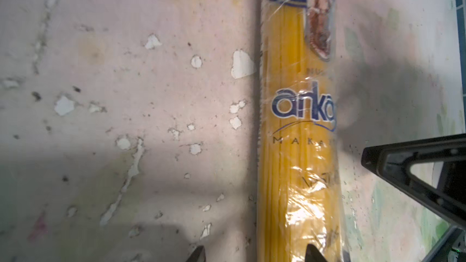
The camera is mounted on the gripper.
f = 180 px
* **side shift to align with the yellow pasta package (inches; positive means right):** +1
* **Aim at the yellow pasta package image vertical direction:** up
